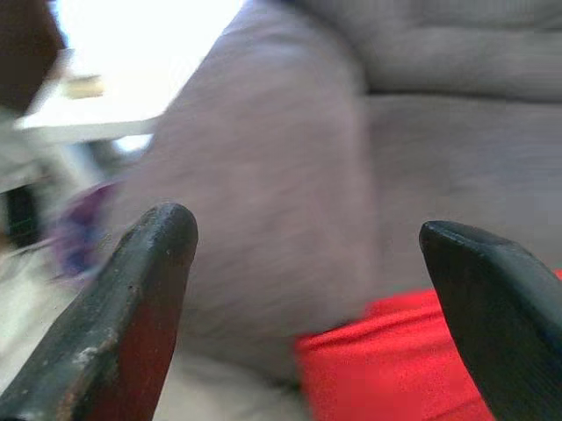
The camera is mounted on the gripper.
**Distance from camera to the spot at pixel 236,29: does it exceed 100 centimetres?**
no

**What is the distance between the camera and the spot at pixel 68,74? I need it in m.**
~0.783 metres

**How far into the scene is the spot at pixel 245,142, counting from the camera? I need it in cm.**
~36.3 centimetres

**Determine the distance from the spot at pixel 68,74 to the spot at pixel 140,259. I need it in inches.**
~35.2 inches

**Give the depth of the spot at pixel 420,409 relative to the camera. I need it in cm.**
~27.3 centimetres

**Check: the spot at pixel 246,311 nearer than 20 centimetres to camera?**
no

